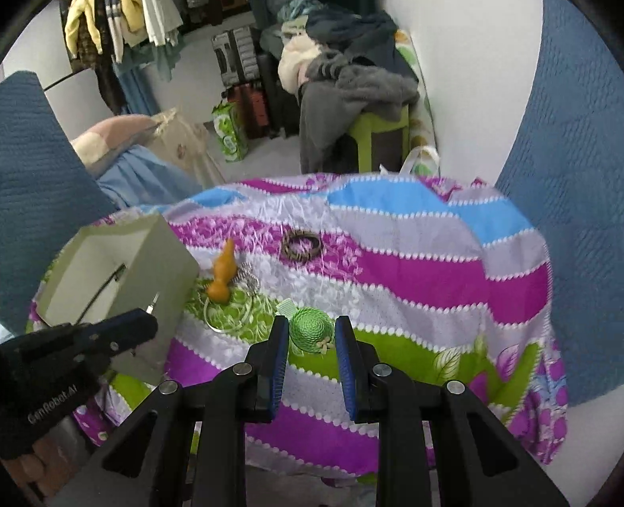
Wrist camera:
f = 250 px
Can you tell how far the small green hat-shaped clip seen at x=313, y=333 is from the camera? Answer in a sentence. -> The small green hat-shaped clip seen at x=313, y=333 is at a depth of 11.9 cm.
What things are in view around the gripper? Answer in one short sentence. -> There is an orange gourd charm, a dark braided ring, a small green woven item, an open pale box, a striped cloth, piled clothes and a suitcase.
The striped cloth seen at x=410, y=273 is how far from the camera? Answer in a sentence. -> The depth at the striped cloth seen at x=410, y=273 is 27.9 cm.
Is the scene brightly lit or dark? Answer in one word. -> Bright
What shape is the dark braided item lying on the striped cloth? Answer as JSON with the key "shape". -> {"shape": "ring"}
